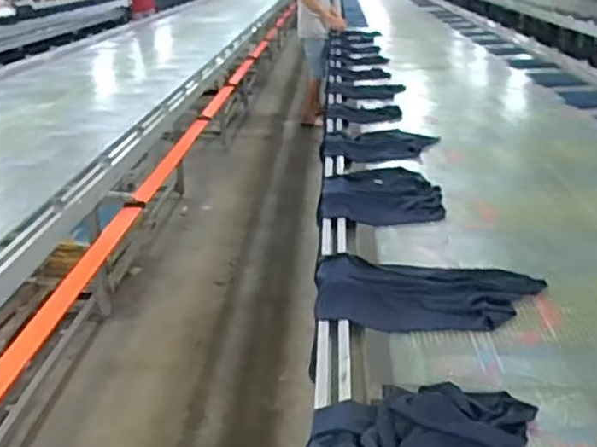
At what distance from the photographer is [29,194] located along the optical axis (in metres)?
2.075

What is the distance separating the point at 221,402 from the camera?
2.260 meters

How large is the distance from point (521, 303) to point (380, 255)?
0.322 metres

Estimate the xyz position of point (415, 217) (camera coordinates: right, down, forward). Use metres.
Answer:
(0.286, -0.016, 1.647)

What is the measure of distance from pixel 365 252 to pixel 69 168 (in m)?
1.350

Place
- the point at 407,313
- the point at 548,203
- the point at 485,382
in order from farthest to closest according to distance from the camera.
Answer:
the point at 548,203, the point at 407,313, the point at 485,382

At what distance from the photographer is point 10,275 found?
4.728 feet

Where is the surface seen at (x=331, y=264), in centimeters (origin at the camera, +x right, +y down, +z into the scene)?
(6.6, 8.1, 133.3)

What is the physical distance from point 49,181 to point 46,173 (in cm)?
6.0

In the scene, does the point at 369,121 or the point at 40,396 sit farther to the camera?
the point at 369,121

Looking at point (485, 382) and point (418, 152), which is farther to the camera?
point (418, 152)

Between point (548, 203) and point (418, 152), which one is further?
point (418, 152)

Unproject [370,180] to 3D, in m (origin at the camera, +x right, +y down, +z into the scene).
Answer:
(0.198, -0.119, 1.854)

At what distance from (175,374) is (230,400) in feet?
0.881

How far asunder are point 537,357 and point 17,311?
6.530 ft

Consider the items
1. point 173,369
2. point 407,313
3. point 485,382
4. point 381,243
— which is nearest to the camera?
point 485,382

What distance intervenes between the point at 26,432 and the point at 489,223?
5.051 ft

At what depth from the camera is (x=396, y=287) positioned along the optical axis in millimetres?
1274

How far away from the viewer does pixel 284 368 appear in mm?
2395

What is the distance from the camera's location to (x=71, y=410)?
221.1 centimetres

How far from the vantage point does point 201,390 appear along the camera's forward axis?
91.82 inches

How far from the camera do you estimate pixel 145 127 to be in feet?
8.368

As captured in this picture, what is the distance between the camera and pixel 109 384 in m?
2.361
